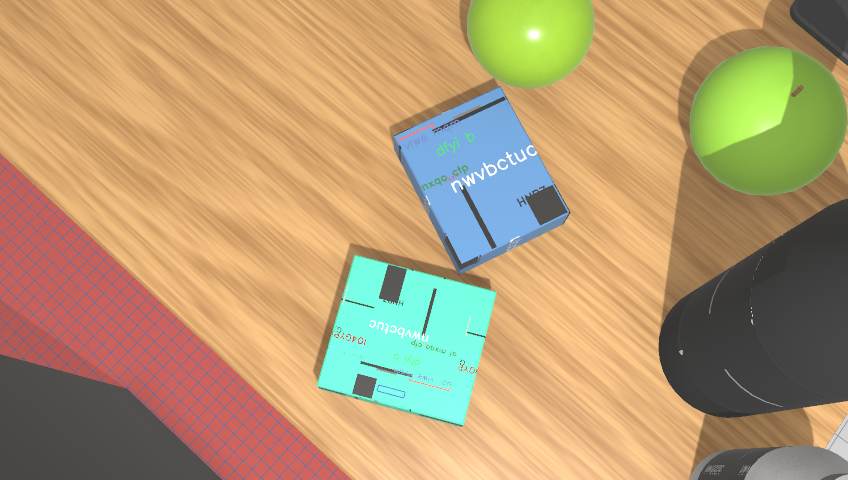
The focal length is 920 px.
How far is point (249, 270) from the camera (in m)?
0.539
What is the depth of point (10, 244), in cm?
146.4
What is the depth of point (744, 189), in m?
0.517
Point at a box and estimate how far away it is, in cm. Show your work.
Pixel: (407, 340)
Endpoints: (335, 321), (479, 359)
Apparent span = sqrt((479 - 335)**2 + (359 - 321)**2) = 149 px
Real span ~ 8.1 cm
Depth = focal length * real span / apparent span = 920 * 8.1 / 149 = 50.0 cm
